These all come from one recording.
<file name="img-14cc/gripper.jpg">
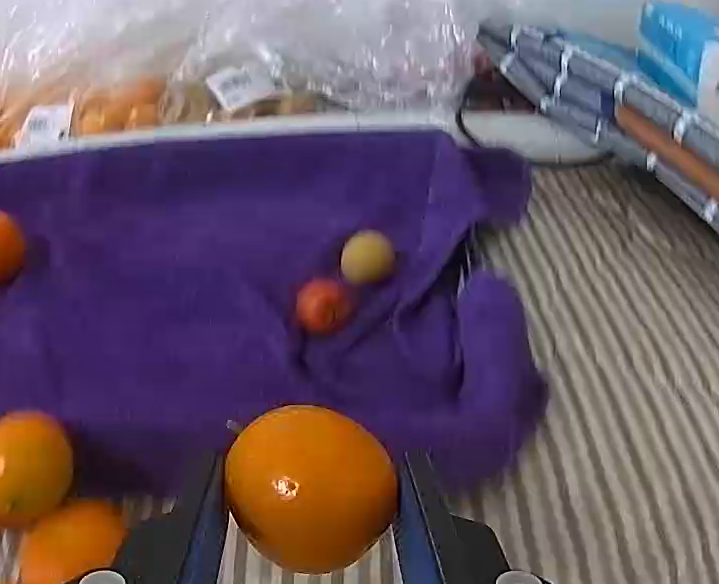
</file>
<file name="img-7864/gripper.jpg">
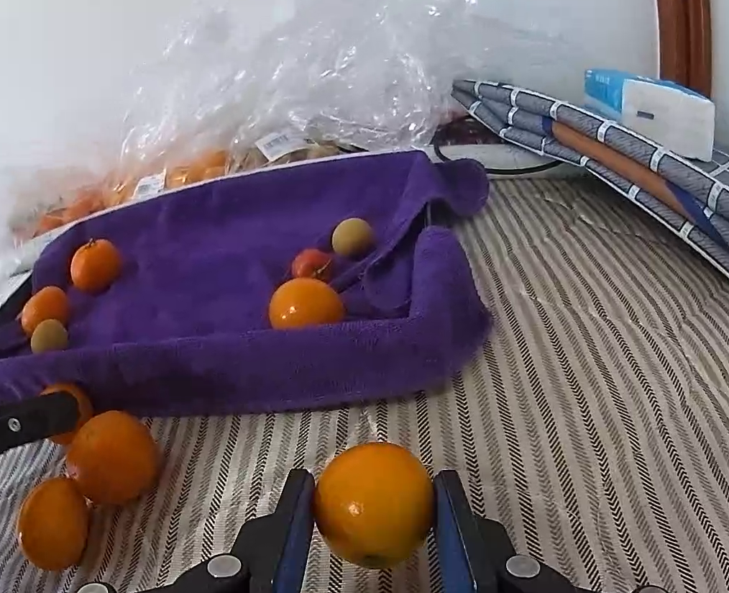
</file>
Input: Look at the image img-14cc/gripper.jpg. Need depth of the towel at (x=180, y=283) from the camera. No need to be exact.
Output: 28 centimetres
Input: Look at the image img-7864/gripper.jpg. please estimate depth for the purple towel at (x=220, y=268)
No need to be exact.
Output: 27 centimetres
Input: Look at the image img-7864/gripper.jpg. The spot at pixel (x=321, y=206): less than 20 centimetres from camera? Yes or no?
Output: No
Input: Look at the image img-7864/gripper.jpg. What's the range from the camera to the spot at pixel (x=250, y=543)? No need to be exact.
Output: 8 centimetres
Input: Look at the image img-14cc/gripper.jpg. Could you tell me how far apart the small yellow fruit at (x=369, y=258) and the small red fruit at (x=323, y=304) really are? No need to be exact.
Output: 4 centimetres
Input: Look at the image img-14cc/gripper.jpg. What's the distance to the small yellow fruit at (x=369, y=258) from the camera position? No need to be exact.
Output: 27 centimetres
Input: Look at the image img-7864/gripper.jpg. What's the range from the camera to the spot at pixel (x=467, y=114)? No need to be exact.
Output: 37 centimetres
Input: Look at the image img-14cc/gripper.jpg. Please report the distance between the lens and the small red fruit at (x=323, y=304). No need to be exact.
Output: 24 centimetres
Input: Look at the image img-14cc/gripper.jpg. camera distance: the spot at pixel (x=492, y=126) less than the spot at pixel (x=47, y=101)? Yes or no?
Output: Yes
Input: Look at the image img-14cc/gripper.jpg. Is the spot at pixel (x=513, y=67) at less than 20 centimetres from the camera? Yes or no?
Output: No
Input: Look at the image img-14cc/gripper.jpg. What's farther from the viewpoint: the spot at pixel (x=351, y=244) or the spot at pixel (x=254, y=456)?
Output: The spot at pixel (x=351, y=244)
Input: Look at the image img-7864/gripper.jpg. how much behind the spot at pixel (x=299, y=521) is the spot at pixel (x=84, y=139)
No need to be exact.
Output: 40 centimetres
